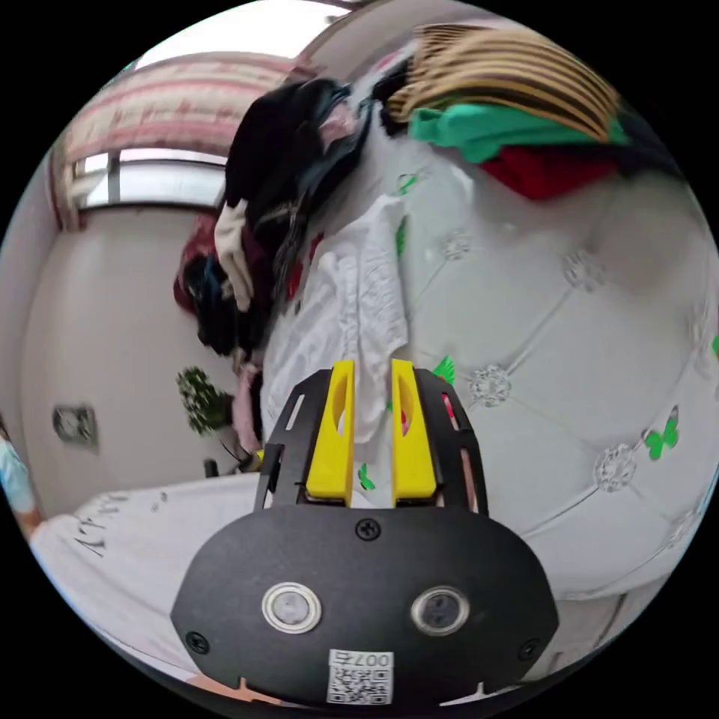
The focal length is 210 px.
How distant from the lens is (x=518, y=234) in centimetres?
10.9

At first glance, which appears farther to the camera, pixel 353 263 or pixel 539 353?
pixel 353 263

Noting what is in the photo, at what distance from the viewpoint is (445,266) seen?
0.163 meters

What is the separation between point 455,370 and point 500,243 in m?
0.105

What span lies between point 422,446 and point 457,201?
0.690 ft

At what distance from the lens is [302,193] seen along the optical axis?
0.316 metres

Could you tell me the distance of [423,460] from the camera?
66mm

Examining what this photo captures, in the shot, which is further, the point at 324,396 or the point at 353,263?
the point at 353,263

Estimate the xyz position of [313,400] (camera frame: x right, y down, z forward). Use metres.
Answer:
(-0.021, 0.015, 0.091)

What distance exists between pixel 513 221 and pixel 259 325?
75.8 centimetres

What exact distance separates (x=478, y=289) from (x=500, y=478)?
0.137 m

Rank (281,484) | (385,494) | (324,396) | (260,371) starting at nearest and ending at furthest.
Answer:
(281,484) < (324,396) < (385,494) < (260,371)

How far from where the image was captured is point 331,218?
364mm

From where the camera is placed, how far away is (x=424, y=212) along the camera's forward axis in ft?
0.593

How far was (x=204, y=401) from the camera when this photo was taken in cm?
85.4

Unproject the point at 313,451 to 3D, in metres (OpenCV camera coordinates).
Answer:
(-0.017, 0.030, 0.071)

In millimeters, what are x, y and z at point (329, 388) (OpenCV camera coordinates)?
(-15, 10, 97)

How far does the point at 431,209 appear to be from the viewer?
17.3 centimetres

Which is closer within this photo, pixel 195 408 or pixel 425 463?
pixel 425 463

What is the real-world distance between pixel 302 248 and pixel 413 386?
53.3 centimetres

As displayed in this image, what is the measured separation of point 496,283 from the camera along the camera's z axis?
12.7 centimetres

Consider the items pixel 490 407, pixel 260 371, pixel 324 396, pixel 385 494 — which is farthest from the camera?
pixel 260 371
